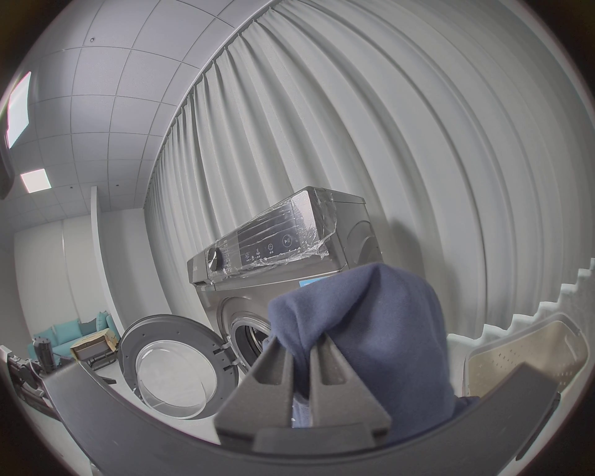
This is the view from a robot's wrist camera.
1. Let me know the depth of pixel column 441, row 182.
Roughly 0.502 m
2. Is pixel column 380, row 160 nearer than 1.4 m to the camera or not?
Yep
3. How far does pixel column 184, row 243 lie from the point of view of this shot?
Roughly 1.637 m
